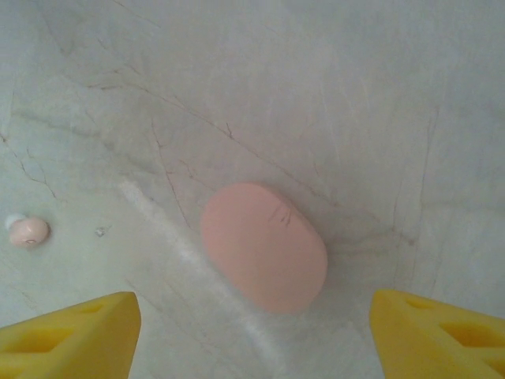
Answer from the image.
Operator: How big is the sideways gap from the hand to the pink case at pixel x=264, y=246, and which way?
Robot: Right 5 mm.
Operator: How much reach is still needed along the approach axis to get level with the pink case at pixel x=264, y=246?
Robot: About 35 mm.
